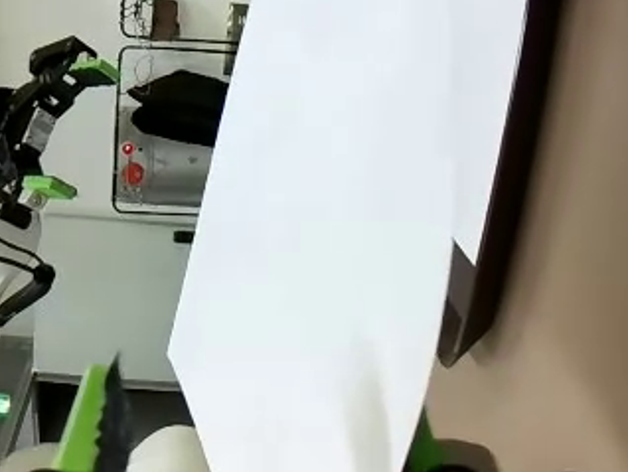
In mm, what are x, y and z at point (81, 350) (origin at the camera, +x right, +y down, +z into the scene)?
(-1693, 866, 5033)

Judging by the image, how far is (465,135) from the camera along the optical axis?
0.551m

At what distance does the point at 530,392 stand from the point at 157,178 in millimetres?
4502

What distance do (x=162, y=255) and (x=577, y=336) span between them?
184.66 inches

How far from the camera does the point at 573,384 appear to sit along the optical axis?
37.8 centimetres

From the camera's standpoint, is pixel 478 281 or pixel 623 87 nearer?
pixel 623 87

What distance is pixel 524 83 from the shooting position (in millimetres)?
411

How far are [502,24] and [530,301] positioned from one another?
0.193m

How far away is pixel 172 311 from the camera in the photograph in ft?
16.469

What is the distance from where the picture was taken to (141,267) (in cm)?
491.7

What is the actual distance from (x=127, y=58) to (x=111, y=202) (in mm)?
1070

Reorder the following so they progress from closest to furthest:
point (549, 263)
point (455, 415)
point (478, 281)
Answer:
point (549, 263) < point (478, 281) < point (455, 415)

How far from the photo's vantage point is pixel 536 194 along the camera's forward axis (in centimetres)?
43.3

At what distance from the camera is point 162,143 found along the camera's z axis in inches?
182.65

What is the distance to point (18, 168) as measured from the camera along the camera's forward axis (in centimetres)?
49.6

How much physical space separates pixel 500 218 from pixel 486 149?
0.078m

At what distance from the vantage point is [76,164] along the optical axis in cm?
466.2

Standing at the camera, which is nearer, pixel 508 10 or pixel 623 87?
pixel 623 87

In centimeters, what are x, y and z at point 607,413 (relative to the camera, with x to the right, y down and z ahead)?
(15.1, 9.2, 34.0)

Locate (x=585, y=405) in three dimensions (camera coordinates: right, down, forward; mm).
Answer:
(147, 93, 361)

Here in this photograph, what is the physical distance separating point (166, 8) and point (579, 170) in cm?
413.2

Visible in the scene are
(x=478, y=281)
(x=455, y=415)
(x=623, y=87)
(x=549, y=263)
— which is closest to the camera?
(x=623, y=87)
